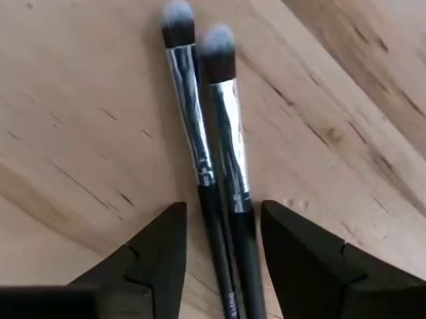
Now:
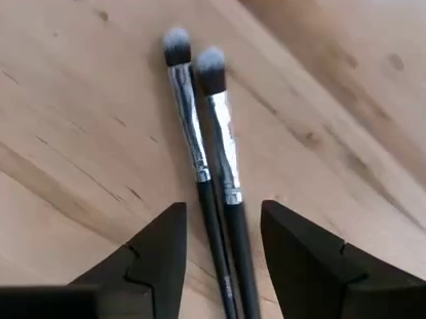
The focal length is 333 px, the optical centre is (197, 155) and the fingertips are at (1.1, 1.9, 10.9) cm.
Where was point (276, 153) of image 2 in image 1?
[292, 151]
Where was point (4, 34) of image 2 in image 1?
out of view
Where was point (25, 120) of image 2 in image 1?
out of view
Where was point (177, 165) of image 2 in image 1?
[175, 165]
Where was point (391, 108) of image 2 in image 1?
[425, 101]
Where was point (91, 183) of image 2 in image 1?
[75, 187]
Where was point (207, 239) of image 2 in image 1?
[209, 249]
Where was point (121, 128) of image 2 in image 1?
[111, 122]
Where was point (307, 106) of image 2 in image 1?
[329, 97]
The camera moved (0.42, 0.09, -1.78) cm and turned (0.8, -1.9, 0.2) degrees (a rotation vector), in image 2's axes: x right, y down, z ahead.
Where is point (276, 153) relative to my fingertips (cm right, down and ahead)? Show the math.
Same point in image 1: (292, 151)
Lens distortion: small
Without the rotation = (292, 151) rotated by (-0.8, 1.9, -0.2) degrees = (304, 155)
Parallax in x = 304 − 276 = 28 px
Pixels from centre = 304 − 197 = 107 px
Depth = (focal length × move right − pixels from centre × move ahead) / parallax = (333 × 0.42 − 107 × (-1.78)) / 28 = (139.86 − (-190.46)) / 28 = 330.32 / 28 = 11.8 cm
Right of the camera = (x − centre x) × depth / focal length = (276 − 197) × 11.8 / 333 = 2.8 cm
Down from the camera = (y − centre y) × depth / focal length = (153 − 155) × 11.8 / 333 = -0.1 cm
Offset = (right, down, depth) − fingertips = (2.8, -0.1, 11.8) − (1.1, 1.9, 10.9) = (1.7, -2.0, 0.9) cm
Between the fingers? no
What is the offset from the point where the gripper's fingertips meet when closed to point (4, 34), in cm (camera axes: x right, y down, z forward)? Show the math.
Same point in image 1: out of view, so can't triangulate
Depth ≈ 10.2 cm
Right of the camera = (x − centre x) × depth / focal length = (4 − 197) × 10.2 / 333 = -5.9 cm
Down from the camera = (y − centre y) × depth / focal length = (34 − 155) × 10.2 / 333 = -3.7 cm
Offset = (right, down, depth) − fingertips = (-5.9, -3.7, 10.2) − (1.1, 1.9, 10.9) = (-7.0, -5.6, -0.7) cm
Between the fingers? no
